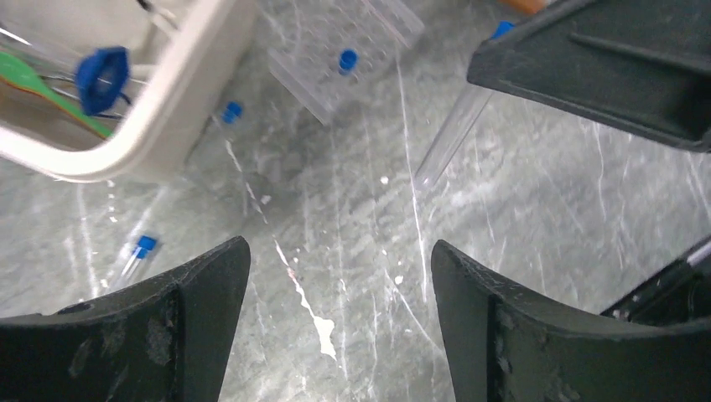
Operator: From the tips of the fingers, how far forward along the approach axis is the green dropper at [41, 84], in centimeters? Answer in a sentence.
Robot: Projected onto the approach axis, the distance from the fingertips to the green dropper at [41, 84] comes to 15.9 cm.
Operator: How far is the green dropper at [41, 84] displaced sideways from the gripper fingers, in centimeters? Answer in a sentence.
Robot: For the fingers to line up with the green dropper at [41, 84], the hand should shift 23.3 cm to the left.
